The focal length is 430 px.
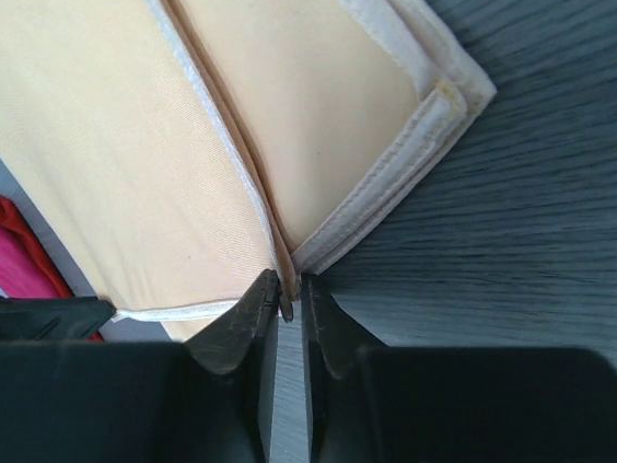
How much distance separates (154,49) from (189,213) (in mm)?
65

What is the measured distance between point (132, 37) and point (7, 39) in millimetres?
120

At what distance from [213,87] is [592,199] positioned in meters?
0.102

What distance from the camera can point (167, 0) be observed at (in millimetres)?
124

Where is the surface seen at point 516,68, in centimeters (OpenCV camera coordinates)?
(3.8, -2.9, 7.8)

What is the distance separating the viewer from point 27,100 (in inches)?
9.13

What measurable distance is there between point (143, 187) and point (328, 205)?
106 millimetres

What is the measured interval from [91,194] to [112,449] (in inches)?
9.45

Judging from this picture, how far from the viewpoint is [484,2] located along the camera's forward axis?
76mm

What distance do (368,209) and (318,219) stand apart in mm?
22

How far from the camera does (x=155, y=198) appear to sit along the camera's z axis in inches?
7.49

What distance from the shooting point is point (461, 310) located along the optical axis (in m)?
0.115

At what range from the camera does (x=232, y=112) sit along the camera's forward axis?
13.0 cm

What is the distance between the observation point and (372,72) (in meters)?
0.094

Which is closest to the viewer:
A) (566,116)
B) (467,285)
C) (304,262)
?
(566,116)

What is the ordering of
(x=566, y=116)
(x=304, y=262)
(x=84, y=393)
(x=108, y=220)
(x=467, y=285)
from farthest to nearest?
(x=108, y=220)
(x=304, y=262)
(x=467, y=285)
(x=566, y=116)
(x=84, y=393)

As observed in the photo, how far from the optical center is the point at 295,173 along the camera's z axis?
0.126 m

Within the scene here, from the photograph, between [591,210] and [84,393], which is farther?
[591,210]

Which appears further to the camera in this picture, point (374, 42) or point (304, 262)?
point (304, 262)

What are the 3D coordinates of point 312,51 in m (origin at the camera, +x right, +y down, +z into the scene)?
(0.001, -0.043, 0.102)

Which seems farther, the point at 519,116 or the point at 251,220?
the point at 251,220

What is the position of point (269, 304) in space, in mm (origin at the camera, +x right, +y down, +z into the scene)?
(-10, 19, 112)

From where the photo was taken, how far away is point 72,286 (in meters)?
0.453
